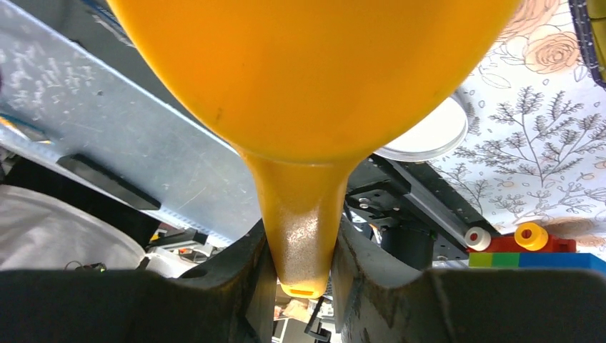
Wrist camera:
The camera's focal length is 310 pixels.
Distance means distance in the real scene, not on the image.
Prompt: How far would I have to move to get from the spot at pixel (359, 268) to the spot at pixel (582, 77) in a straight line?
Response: ~20.1 centimeters

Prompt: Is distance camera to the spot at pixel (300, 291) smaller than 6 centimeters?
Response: nope

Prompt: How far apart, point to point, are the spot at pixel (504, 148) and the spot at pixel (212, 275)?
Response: ~25.4 centimeters

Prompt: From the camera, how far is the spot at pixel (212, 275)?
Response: ~7.1 centimeters

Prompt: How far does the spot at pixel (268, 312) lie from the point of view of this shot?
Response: ~9.1 centimeters

